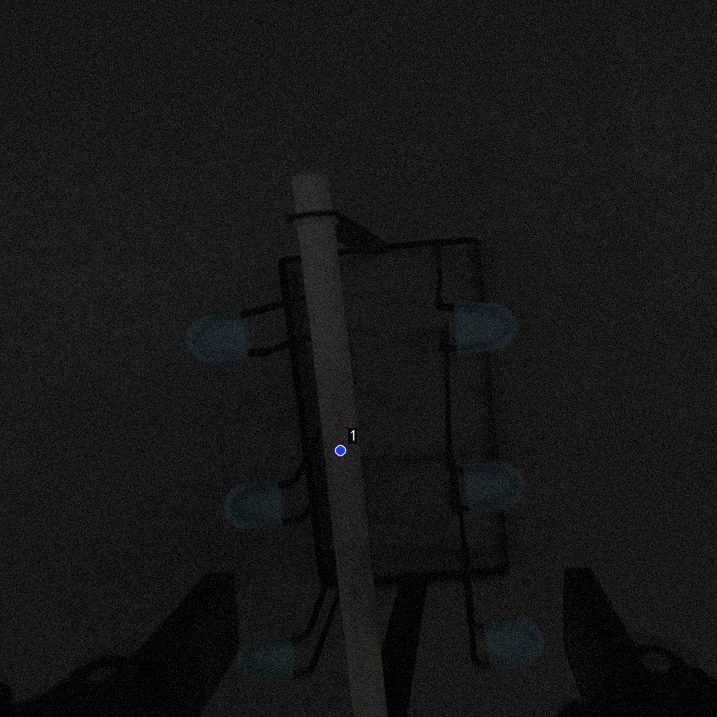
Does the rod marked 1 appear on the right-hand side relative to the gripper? Nope
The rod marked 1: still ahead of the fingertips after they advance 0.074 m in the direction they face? Nope
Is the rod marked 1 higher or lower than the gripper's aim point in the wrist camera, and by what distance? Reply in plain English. 0.028 m up in the tool frame.
